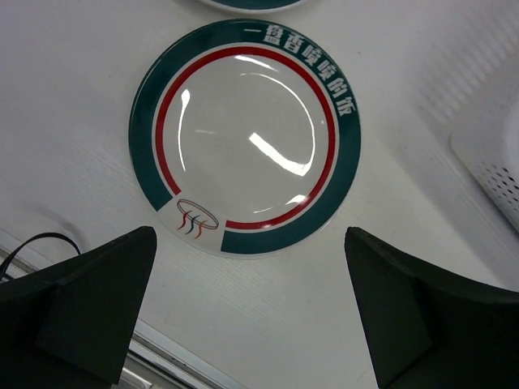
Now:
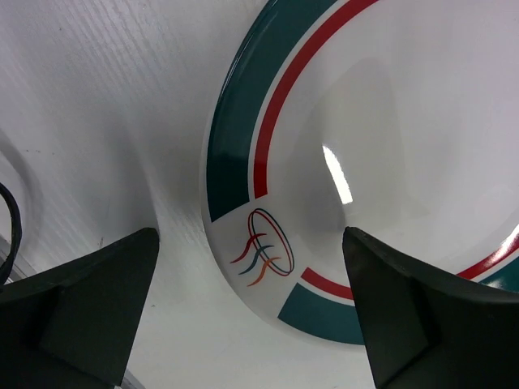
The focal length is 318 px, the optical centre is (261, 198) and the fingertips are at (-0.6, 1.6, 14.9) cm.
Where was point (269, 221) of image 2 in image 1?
[191, 204]
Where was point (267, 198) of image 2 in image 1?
[182, 193]
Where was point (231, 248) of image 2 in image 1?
[174, 222]
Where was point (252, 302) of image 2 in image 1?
[201, 246]
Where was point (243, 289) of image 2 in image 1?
[192, 241]
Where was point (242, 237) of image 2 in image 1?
[178, 215]
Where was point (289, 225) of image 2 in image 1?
[203, 203]
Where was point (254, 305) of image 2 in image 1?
[202, 248]
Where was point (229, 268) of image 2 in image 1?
[178, 232]
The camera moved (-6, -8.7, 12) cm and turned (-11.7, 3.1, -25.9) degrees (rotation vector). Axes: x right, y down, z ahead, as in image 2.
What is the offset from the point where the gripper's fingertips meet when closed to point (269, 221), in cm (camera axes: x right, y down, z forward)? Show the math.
In image 1: (191, 204)
Lens distortion: small
Corrected for the turn = (191, 204) rotated by (11.7, -3.1, 25.9) degrees = (191, 103)
Parallax in y = 103 - 221 = -118 px
Pixels from centre = 103 - 198 = -95 px
Depth = (focal length * move down - pixels from centre * move ahead) / parallax = (318 * (-8.7) - (-95) * 12) / (-118) = (-2766.6 - (-1140)) / (-118) = -1626.6 / (-118) = 13.8 cm
Right of the camera = (x - centre x) * depth / focal length = (269 - 261) * 13.8 / 318 = 0.3 cm
Down from the camera = (y - centre y) * depth / focal length = (221 - 198) * 13.8 / 318 = 1.0 cm
Offset = (right, down, depth) - fingertips = (0.3, 1.0, 13.8) - (-0.6, 1.6, 14.9) = (0.9, -0.6, -1.1) cm
If I closed now, would that point be between the fingertips? maybe
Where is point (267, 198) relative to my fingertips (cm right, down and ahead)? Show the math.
In image 1: (182, 193)
Lens distortion: small
Corrected for the turn = (182, 193) rotated by (11.7, -3.1, 25.9) degrees = (186, 88)
Parallax in y = 88 - 198 = -110 px
Pixels from centre = 88 - 198 = -110 px
Depth = (focal length * move down - pixels from centre * move ahead) / parallax = (318 * (-8.7) - (-110) * 12) / (-110) = (-2766.6 - (-1320)) / (-110) = -1446.6 / (-110) = 13.2 cm
Right of the camera = (x - centre x) * depth / focal length = (267 - 261) * 13.2 / 318 = 0.2 cm
Down from the camera = (y - centre y) * depth / focal length = (198 - 198) * 13.2 / 318 = 0.0 cm
Offset = (right, down, depth) - fingertips = (0.2, 0.0, 13.2) - (-0.6, 1.6, 14.9) = (0.8, -1.6, -1.7) cm
If I closed now, would that point be between the fingertips? no
